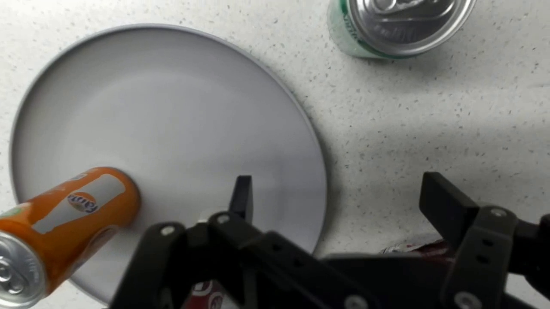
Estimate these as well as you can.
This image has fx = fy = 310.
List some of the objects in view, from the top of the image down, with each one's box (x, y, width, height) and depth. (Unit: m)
green soda can: [327, 0, 148, 59]; 0.138 m
gray plate: [10, 25, 316, 278]; 0.254 m
orange Fanta can: [0, 167, 140, 142]; 0.181 m

